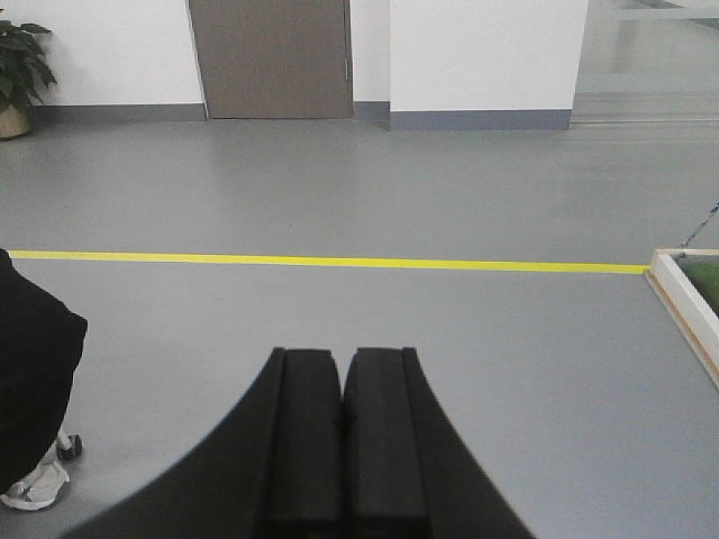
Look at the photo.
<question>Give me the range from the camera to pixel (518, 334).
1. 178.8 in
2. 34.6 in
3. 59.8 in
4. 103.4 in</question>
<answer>3</answer>
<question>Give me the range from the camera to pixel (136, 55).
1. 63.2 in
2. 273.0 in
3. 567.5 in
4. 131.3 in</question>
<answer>4</answer>
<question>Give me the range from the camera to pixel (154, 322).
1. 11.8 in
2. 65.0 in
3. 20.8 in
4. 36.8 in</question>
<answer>2</answer>
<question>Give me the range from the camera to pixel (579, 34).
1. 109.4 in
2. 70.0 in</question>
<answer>1</answer>
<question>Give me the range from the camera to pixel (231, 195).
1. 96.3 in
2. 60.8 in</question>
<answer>1</answer>
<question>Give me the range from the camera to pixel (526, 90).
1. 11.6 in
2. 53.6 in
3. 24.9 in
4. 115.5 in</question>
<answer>4</answer>
